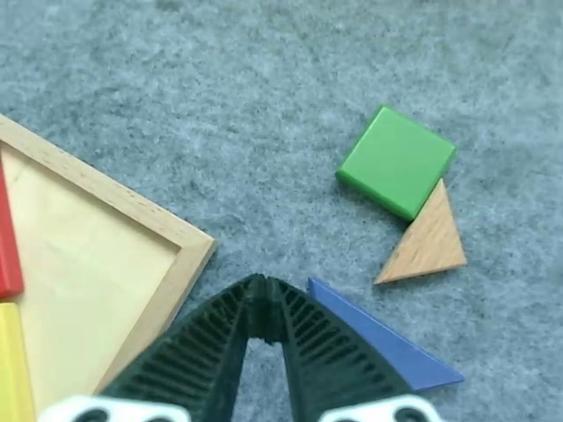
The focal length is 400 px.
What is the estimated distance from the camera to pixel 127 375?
0.274 ft

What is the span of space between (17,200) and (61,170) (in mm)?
26

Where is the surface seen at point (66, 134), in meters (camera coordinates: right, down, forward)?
(-0.100, -0.034, 0.175)

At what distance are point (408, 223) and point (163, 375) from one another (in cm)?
11.2

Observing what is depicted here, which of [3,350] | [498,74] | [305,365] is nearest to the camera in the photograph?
[305,365]

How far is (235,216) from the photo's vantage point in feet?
0.54

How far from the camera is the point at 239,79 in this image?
6.98 inches

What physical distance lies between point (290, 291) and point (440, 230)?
0.223 ft

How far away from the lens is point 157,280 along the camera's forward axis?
15.9 centimetres

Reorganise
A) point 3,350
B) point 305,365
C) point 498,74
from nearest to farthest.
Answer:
point 305,365, point 3,350, point 498,74

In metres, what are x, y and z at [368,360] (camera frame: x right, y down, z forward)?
(0.017, 0.034, 0.090)

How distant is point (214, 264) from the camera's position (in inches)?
6.39

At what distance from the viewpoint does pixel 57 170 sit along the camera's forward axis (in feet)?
0.53

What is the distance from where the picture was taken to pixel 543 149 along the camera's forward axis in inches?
6.50

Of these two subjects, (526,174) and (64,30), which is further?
(64,30)

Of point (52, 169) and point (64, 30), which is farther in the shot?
point (64, 30)

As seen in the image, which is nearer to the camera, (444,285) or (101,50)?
(444,285)

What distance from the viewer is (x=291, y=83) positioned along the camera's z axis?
0.18m

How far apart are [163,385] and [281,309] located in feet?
0.13

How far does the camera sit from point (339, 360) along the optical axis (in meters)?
0.09

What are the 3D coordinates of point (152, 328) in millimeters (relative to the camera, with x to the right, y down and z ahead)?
(-53, 45, 151)

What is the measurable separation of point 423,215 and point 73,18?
0.598ft

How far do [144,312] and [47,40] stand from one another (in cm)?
13.5
